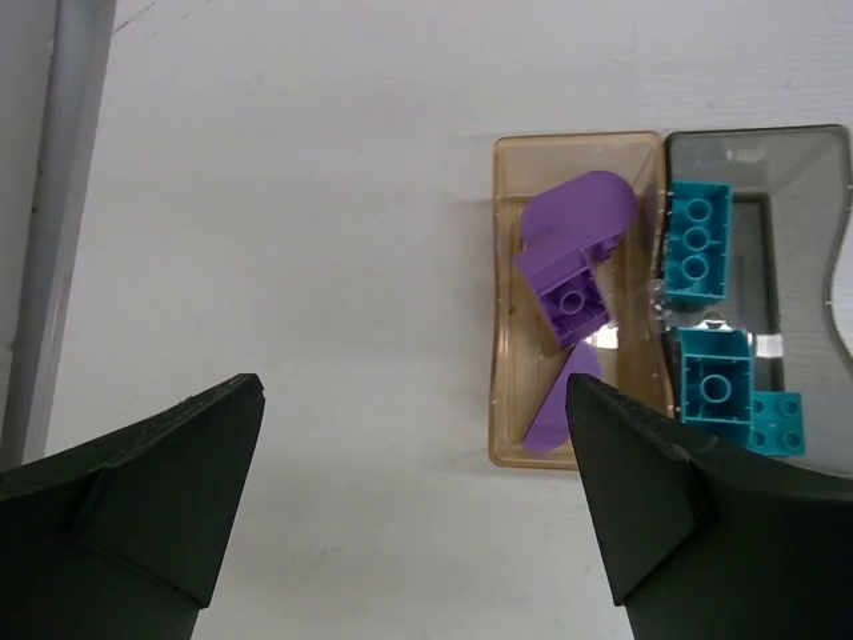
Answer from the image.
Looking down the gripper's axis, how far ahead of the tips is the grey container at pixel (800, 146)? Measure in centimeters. 18.5 centimeters
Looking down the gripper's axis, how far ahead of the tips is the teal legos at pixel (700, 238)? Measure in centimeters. 12.5 centimeters
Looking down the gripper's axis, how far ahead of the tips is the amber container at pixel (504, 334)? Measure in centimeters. 10.8 centimeters
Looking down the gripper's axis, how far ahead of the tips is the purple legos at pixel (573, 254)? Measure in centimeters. 11.3 centimeters
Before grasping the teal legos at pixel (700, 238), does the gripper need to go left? No
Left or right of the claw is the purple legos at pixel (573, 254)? Right
